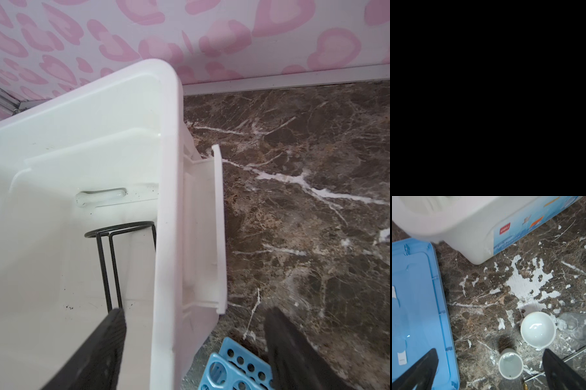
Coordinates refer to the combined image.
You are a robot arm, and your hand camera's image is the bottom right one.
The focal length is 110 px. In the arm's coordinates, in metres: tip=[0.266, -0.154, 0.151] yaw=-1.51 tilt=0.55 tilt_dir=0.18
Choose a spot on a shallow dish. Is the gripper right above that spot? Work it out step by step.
Shallow dish: pixel (537, 329)
Spot straight below the gripper: (492, 323)
Offset right in the picture ≈ 0.088 m
Offset up in the picture ≈ -0.007 m
Picture right, in the arm's axes = (cos(yaw), sin(yaw)) = (cos(-1.51), sin(-1.51)) = (0.061, -0.998)
Picture up, in the arm's axes = (-sin(yaw), cos(yaw)) = (0.998, 0.061)
Move = offset right × picture right + offset up × picture up = 0.088 × (0.061, -0.998) + (-0.007) × (0.998, 0.061) = (-0.002, -0.088) m
Target = tip + move = (0.266, -0.154) + (-0.002, -0.088) = (0.264, -0.242) m
Distance to move = √((-0.002)² + (-0.088)²) = 0.088 m
Lined up (within 0.02 m)? 0.088 ≥ 0.02, so no
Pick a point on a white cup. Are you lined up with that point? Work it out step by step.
White cup: pixel (511, 363)
Spot straight below the gripper: (492, 323)
Offset right in the picture ≈ 0.035 m
Offset up in the picture ≈ -0.067 m
Picture right, in the arm's axes = (cos(yaw), sin(yaw)) = (cos(-1.51), sin(-1.51)) = (0.061, -0.998)
Picture up, in the arm's axes = (-sin(yaw), cos(yaw)) = (0.998, 0.061)
Move = offset right × picture right + offset up × picture up = 0.035 × (0.061, -0.998) + (-0.067) × (0.998, 0.061) = (-0.065, -0.039) m
Target = tip + move = (0.266, -0.154) + (-0.065, -0.039) = (0.201, -0.193) m
Distance to move = √((-0.065)² + (-0.039)²) = 0.076 m
Lined up (within 0.02 m)? 0.076 ≥ 0.02, so no
